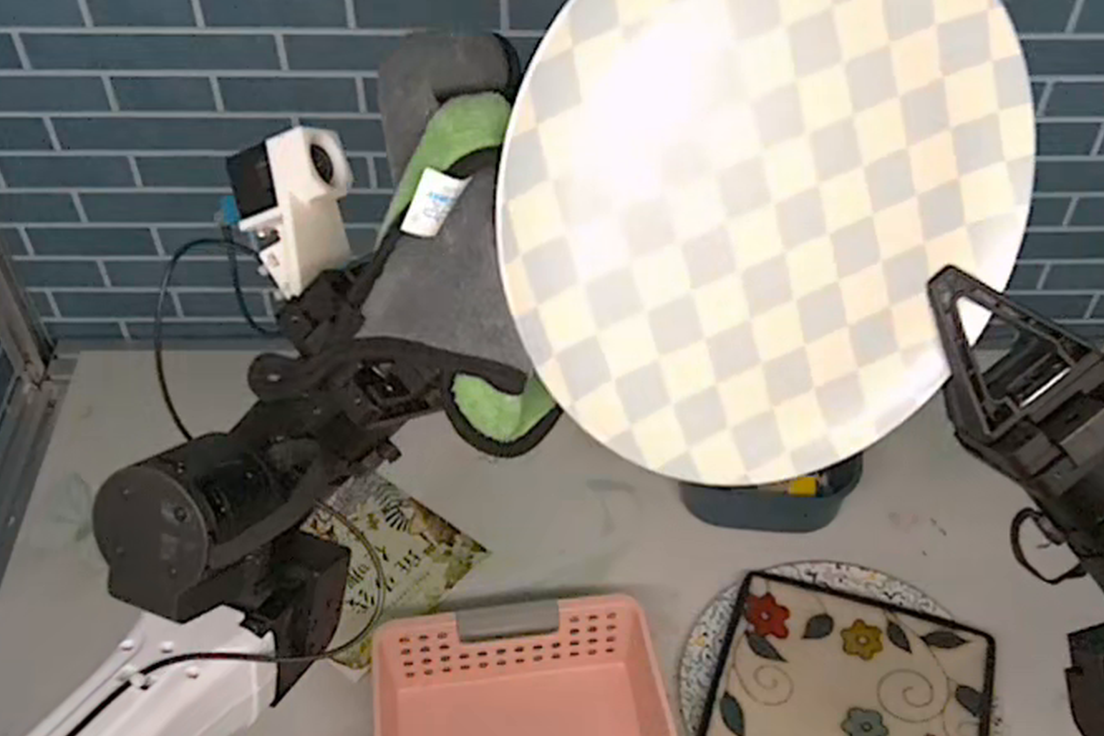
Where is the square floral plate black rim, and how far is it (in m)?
(867, 720), 0.957 m
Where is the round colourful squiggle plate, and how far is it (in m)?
(702, 653), 1.001 m
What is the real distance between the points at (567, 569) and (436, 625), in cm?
17.0
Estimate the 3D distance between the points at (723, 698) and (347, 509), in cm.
37.8
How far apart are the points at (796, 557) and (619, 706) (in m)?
0.211
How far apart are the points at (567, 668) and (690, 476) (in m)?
0.469
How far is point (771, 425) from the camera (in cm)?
56.0
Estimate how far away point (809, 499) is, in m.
1.080
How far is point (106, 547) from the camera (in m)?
0.512
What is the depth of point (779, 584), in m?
1.038
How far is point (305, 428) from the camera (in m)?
0.546
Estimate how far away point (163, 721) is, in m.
0.518
